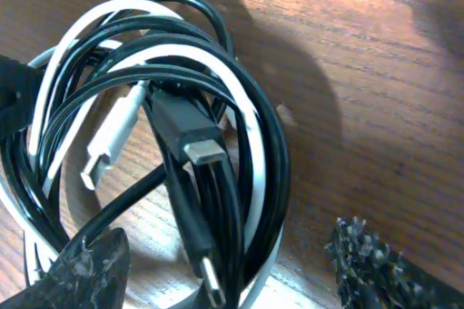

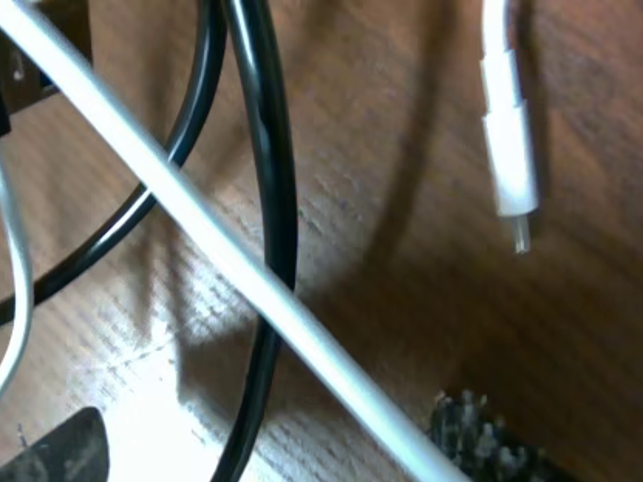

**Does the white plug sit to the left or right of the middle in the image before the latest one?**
Left.

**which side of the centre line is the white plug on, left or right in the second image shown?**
Right.

